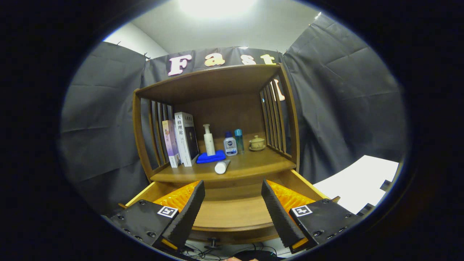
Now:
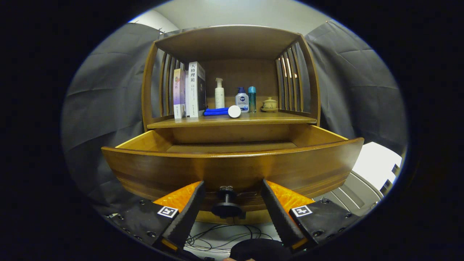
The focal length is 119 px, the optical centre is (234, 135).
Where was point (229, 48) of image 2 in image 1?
[211, 90]
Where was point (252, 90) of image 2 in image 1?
[238, 133]
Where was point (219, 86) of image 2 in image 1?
[207, 132]
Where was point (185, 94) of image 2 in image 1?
[177, 144]
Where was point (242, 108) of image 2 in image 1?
[231, 154]
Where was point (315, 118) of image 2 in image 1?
[295, 163]
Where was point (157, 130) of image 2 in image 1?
[159, 181]
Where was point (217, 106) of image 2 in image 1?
[208, 151]
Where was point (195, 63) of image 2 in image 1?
[180, 114]
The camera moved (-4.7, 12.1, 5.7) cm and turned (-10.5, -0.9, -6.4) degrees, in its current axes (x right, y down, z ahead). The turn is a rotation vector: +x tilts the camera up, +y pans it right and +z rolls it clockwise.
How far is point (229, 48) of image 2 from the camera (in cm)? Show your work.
Match in image 1: (211, 90)
Lens distortion: too large to triangulate
Depth ≈ 41.2 cm
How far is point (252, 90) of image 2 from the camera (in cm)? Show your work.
Match in image 1: (238, 133)
Lens distortion: too large to triangulate
Depth ≈ 50.6 cm
